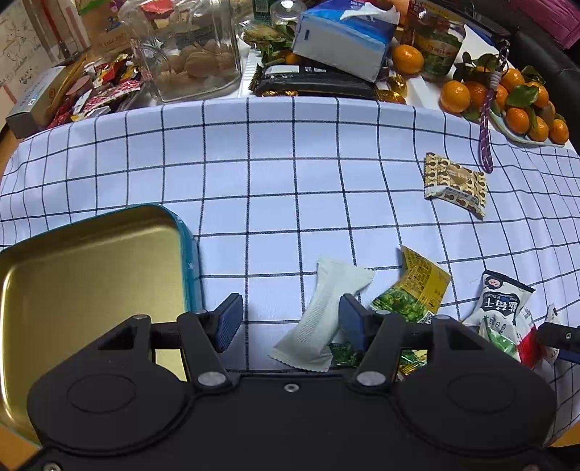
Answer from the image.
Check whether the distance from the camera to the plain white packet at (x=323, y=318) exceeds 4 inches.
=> Yes
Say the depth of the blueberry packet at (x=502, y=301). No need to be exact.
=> Close to 6 inches.
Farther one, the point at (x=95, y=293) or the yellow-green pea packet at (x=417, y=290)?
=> The point at (x=95, y=293) is the farther one.
